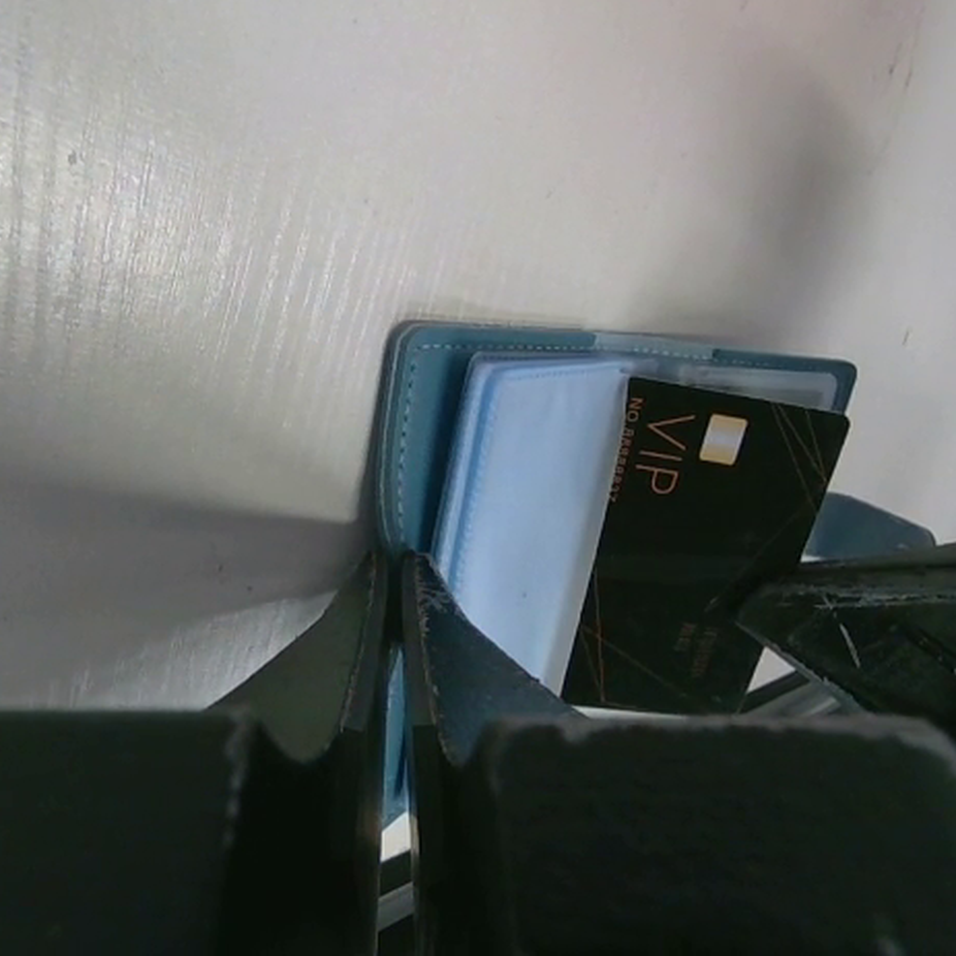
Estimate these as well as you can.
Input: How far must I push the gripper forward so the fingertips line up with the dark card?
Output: Around 1.5 in forward.
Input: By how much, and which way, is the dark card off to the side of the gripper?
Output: From here, 3.0 in to the right.
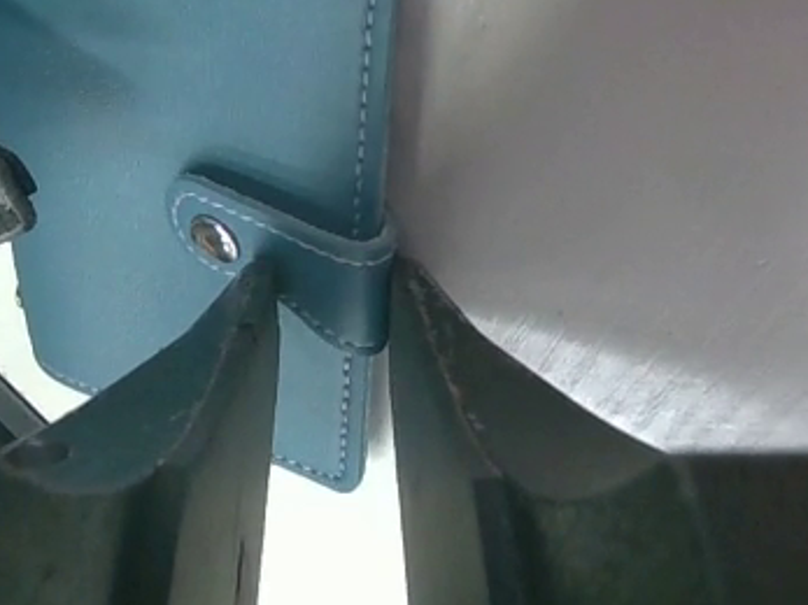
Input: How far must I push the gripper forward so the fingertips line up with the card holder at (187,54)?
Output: Around 0.8 in forward.
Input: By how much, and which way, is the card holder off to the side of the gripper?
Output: From here, 0.9 in to the left.
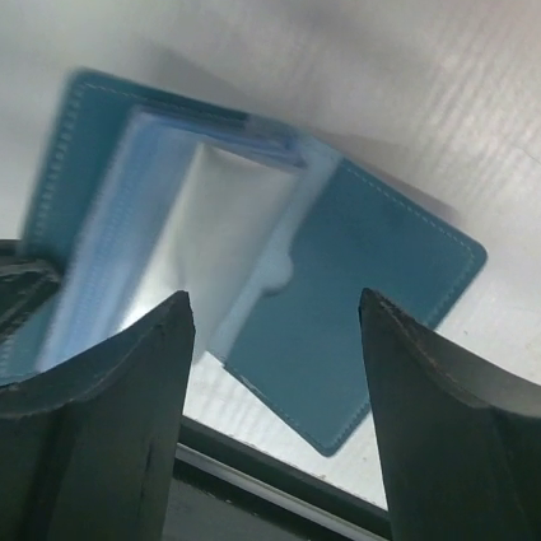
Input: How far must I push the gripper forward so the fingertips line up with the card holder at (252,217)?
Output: Around 1.1 in forward.
